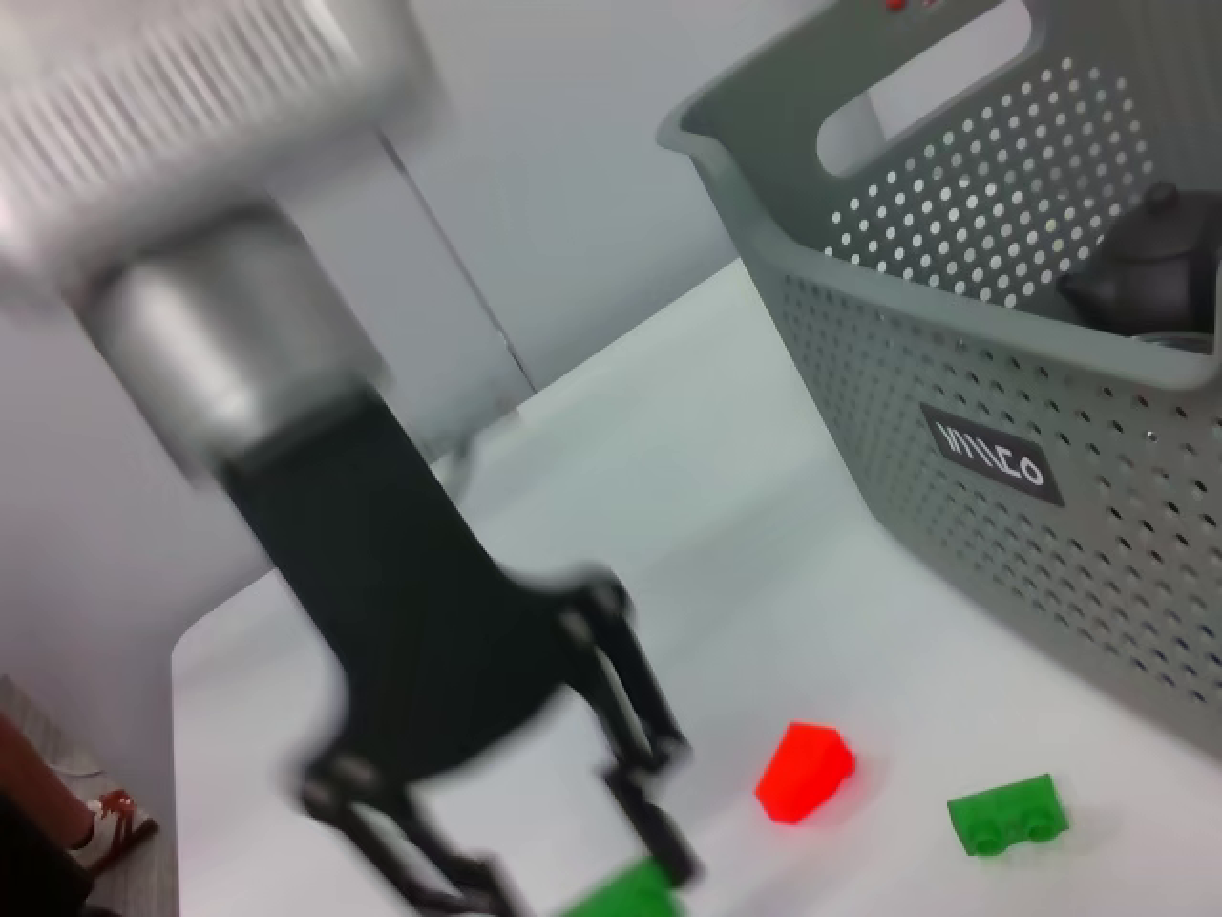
(1) If the camera were pointing due south, would the dark teapot be west or east of the red block at (812, 763)?
Solution: west
(2) With the camera turning rightward, would whatever is at the centre of the current view leave the shot later or earlier than the green block at (1016, 812)?
Solution: earlier
(3) Is the pixel column number of the green block at (1016, 812) higher than that of the image's centre column?
Solution: yes
(4) Imagine showing someone this image flipped left-to-right; which object would they see farther left, the red block at (812, 763) or the dark teapot?
Solution: the dark teapot
